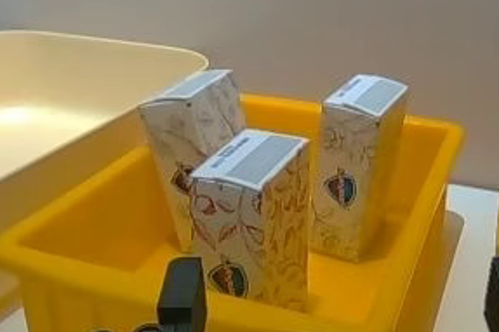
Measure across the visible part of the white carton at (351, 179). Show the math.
Physical size ~ 11.1 cm
Edge pixels: (340, 256), (368, 76)
Size in the image = sqrt((368 - 340)**2 + (256 - 76)**2) = 182 px
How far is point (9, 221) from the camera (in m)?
0.352
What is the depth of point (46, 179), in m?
0.371
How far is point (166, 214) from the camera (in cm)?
43.2
